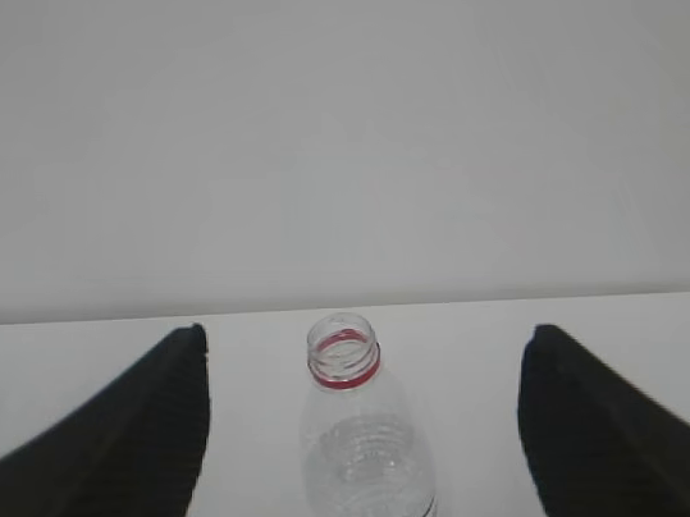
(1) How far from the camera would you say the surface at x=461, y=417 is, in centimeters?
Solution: 49.6
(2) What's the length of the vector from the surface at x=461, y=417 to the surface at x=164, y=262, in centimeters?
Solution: 32.7
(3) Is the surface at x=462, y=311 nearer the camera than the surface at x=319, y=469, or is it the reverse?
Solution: surface at x=319, y=469
